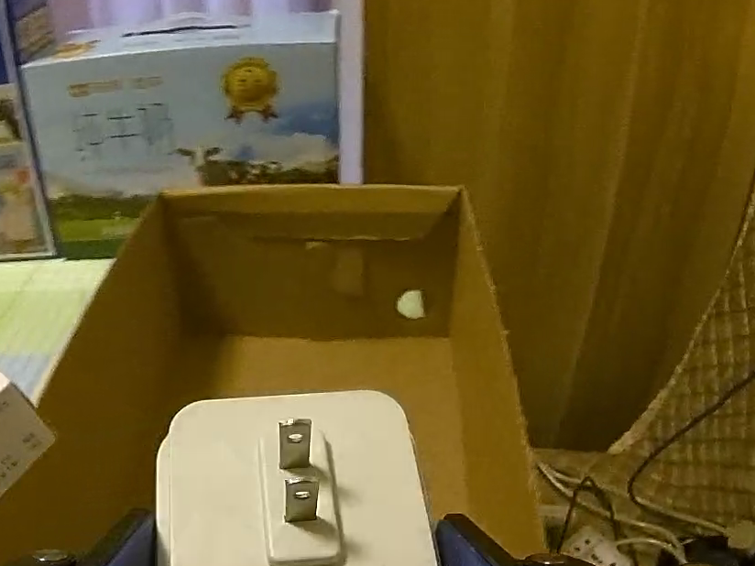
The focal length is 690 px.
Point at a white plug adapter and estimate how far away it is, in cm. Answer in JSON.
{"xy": [297, 557], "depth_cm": 11.7}
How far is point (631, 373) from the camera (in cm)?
90.4
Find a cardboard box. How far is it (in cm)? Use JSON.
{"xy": [185, 102], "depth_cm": 54.2}
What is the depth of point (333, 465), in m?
0.133
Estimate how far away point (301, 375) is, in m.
0.501
